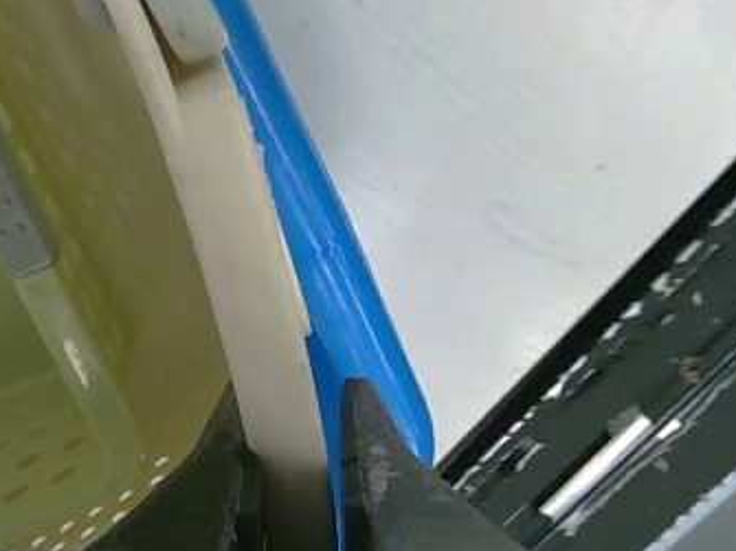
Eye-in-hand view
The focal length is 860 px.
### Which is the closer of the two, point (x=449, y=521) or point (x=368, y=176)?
Point (x=449, y=521).

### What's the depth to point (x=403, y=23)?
29.8 centimeters.

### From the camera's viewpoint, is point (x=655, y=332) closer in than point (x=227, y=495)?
Nope.

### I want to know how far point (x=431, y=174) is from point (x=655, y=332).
13.1 centimeters.

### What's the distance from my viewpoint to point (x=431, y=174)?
32.8 centimeters.

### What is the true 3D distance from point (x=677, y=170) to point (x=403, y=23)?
12.8 centimeters.

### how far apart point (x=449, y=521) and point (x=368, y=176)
24.7 centimeters.

